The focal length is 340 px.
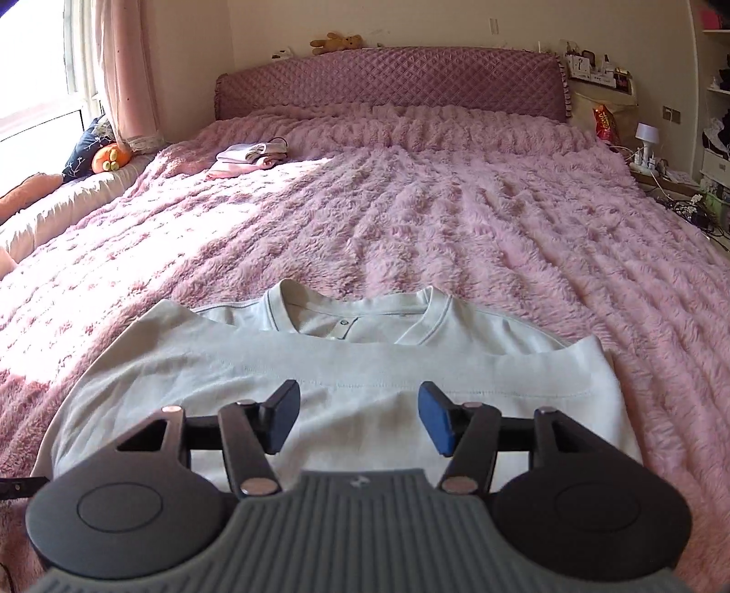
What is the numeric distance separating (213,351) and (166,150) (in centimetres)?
135.3

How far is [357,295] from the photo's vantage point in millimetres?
404

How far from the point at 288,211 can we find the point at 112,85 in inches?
53.10

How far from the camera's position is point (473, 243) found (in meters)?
0.48

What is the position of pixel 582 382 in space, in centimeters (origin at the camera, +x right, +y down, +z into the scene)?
(18.3, 6.2, 23.4)

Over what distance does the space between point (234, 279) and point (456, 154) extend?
971 mm

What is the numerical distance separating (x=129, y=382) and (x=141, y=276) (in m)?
0.29

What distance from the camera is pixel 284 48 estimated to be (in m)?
1.71

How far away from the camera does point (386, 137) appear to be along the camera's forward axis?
1.28 meters

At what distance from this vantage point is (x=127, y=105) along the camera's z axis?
1.09 metres

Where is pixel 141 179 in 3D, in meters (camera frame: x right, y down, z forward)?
(-0.931, -0.546, 1.171)

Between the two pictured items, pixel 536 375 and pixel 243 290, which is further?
pixel 243 290

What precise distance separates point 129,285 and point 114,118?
1326mm

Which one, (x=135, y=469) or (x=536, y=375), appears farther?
(x=536, y=375)

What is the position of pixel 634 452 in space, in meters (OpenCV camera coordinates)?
(0.203, 0.107, 0.173)

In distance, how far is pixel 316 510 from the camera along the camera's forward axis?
0.05m

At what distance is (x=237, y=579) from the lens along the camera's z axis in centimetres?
3.6

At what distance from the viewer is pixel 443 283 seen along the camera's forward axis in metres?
0.39

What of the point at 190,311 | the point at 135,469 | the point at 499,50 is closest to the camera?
the point at 135,469

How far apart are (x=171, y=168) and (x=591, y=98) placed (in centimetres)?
209.4

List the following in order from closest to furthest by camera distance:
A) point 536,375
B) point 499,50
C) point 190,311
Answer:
point 536,375
point 190,311
point 499,50

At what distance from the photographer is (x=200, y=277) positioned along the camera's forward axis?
0.46 meters
